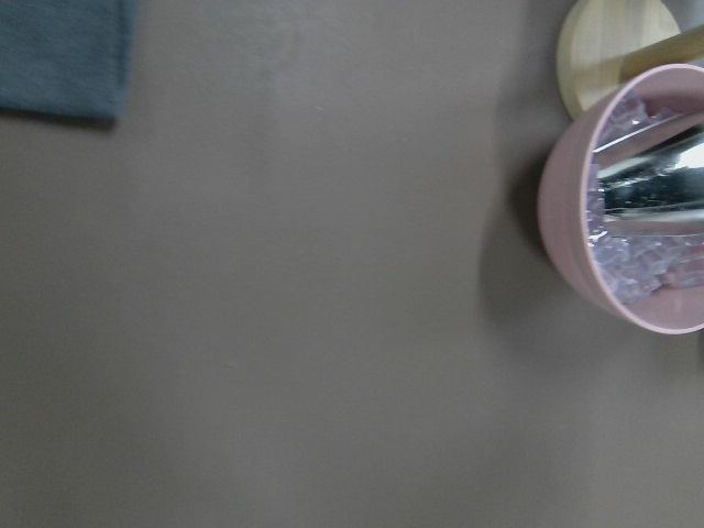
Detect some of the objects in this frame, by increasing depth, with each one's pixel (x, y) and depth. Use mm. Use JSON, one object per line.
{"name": "blue cloth", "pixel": [61, 57], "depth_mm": 314}
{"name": "pink bowl", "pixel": [679, 88], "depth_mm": 399}
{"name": "clear plastic packaging", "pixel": [634, 265], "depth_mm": 409}
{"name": "wooden stand", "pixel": [603, 44], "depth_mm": 445}

